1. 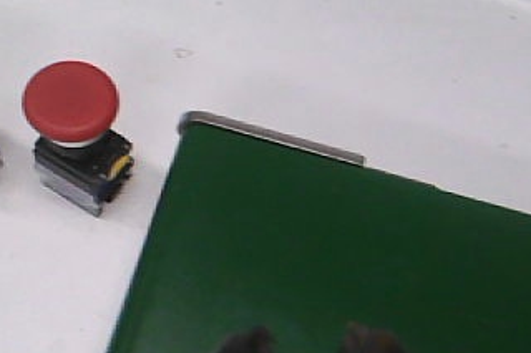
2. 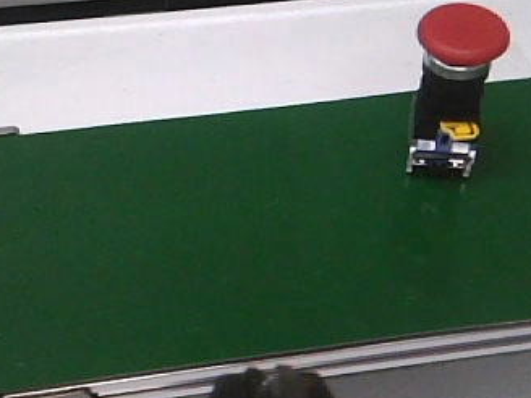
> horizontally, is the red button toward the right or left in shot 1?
left
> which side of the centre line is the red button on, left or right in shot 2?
right
